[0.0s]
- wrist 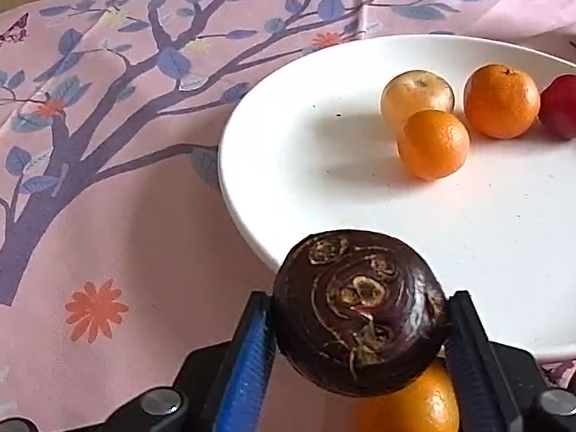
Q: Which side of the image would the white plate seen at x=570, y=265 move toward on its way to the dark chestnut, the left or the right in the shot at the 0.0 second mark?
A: left
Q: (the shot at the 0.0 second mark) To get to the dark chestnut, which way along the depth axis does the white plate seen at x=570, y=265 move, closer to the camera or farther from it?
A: closer
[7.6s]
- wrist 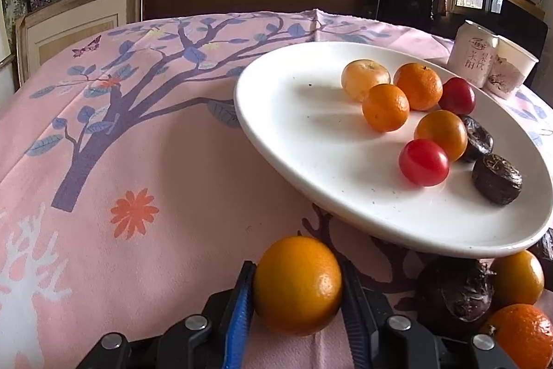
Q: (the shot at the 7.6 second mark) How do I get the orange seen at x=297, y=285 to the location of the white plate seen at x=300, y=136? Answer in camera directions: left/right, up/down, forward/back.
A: 0.003 m right, 0.073 m up, 0.093 m forward
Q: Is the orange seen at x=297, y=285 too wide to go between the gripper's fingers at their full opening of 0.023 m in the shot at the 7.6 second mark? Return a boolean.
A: true
